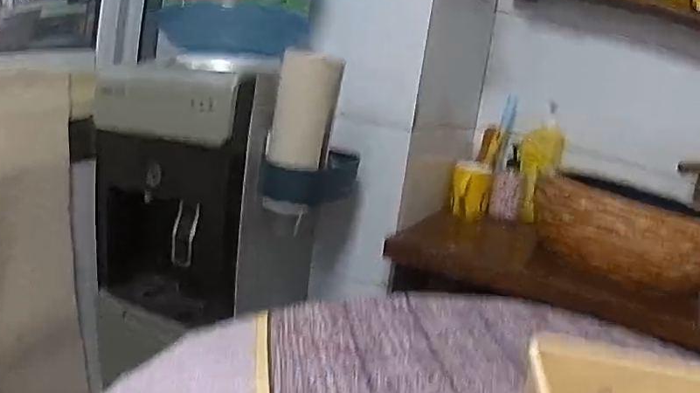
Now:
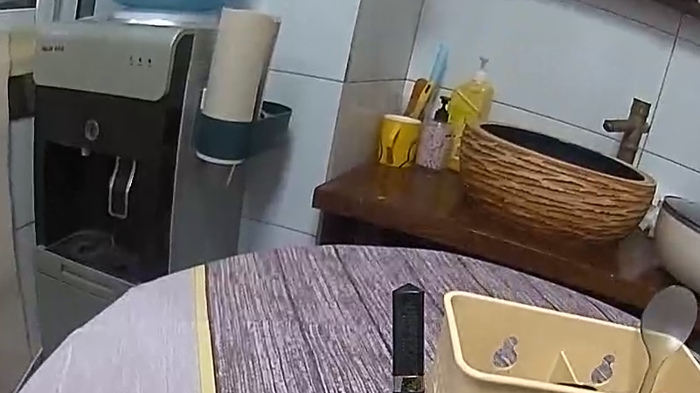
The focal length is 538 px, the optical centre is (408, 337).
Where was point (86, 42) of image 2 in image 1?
[147, 85]
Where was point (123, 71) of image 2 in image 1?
[185, 114]
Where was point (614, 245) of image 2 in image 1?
[694, 294]
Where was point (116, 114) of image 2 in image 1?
[179, 160]
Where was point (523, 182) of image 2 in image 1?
[600, 230]
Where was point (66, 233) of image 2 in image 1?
[130, 278]
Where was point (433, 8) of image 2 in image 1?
[500, 52]
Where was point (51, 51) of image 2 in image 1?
[111, 94]
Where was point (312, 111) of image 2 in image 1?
[380, 160]
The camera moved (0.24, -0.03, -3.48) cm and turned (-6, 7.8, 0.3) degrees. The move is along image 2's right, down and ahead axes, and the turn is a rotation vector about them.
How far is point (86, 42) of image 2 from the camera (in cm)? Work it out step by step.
Match in image 1: (147, 85)
Lens distortion: too large to triangulate
Depth ≈ 60.8 cm
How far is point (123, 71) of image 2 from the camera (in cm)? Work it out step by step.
Match in image 1: (185, 114)
Lens distortion: too large to triangulate
Depth ≈ 62.1 cm
